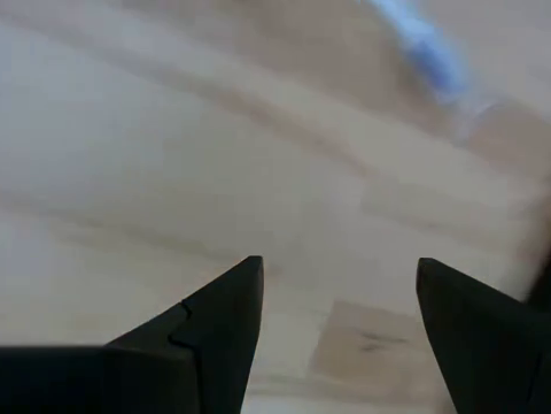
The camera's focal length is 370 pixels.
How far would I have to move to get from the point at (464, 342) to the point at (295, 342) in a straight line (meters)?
About 0.110 meters apart.
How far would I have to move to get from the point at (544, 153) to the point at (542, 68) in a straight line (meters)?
About 0.039 meters apart.
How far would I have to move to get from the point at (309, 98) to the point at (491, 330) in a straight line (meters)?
About 0.107 meters apart.
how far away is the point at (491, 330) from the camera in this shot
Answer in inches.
That's 2.6 inches.
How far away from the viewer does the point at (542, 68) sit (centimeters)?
I'd estimate 15.2 centimeters.
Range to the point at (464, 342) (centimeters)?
About 7.6 centimeters.
